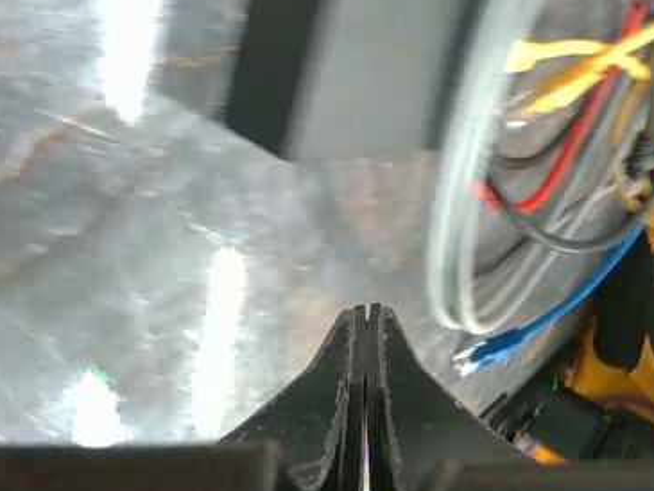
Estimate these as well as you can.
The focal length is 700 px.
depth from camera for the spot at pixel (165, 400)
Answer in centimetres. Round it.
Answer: approximately 22 cm
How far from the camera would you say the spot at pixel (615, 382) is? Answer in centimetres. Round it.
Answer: approximately 65 cm
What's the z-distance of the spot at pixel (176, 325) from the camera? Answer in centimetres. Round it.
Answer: approximately 21 cm
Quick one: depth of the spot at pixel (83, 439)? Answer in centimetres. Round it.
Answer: approximately 20 cm
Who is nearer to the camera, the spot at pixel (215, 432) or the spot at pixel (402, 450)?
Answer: the spot at pixel (402, 450)
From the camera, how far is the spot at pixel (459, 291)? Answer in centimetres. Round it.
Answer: approximately 29 cm
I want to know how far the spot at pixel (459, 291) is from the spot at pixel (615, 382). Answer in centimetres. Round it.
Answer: approximately 44 cm
